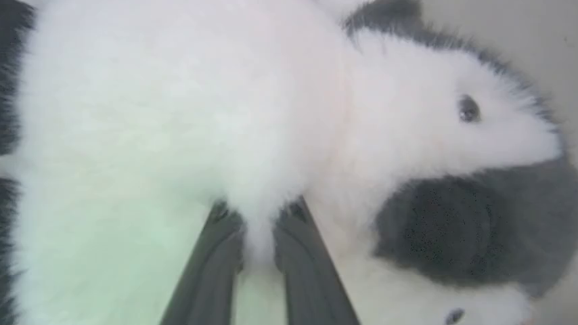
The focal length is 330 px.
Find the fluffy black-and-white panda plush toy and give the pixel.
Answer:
(175,87)

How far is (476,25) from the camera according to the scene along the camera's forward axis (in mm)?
423

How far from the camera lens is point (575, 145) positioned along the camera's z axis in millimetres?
399

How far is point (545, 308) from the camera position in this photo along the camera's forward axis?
0.362m

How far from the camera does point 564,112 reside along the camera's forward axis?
407 mm

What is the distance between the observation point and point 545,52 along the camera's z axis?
423mm

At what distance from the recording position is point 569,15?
0.434m

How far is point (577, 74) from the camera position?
41.8cm
